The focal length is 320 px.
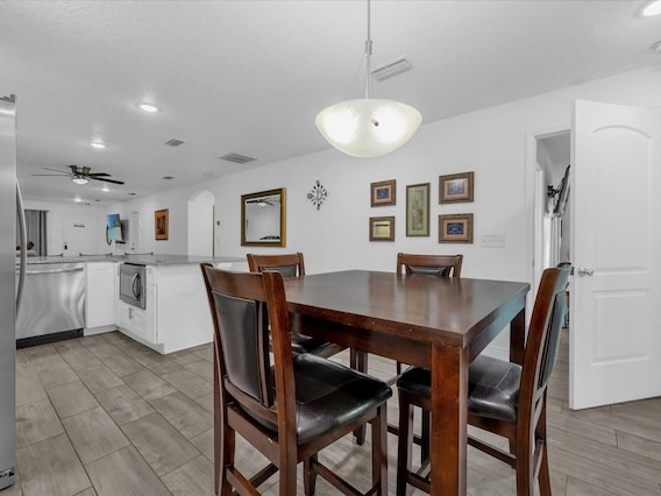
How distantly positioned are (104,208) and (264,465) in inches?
444

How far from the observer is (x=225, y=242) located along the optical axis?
20.1 feet

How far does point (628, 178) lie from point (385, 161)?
7.29 ft

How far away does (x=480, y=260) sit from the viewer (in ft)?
10.1

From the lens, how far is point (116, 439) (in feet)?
6.05

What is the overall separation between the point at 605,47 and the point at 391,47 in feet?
4.69

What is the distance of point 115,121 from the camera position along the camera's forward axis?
347 cm

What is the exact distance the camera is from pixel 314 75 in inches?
98.3

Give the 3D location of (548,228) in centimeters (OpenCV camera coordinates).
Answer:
(342, -30, 486)

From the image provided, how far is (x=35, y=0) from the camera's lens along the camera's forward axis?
175 centimetres

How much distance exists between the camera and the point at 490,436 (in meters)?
1.84

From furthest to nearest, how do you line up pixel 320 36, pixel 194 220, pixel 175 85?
pixel 194 220, pixel 175 85, pixel 320 36

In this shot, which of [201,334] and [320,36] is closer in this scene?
[320,36]

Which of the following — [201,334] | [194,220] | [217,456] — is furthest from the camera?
[194,220]

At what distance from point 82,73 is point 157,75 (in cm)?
57

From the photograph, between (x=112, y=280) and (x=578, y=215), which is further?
(x=112, y=280)

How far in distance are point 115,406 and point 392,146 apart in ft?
8.05

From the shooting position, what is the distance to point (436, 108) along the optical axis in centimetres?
307

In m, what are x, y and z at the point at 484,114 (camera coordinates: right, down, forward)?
(1.51, -1.30, 3.05)

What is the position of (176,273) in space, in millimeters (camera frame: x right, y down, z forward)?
(-1554, 254, 3287)

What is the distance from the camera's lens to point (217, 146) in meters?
4.34

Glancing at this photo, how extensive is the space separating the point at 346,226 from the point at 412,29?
252 cm

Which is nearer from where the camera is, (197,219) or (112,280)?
(112,280)
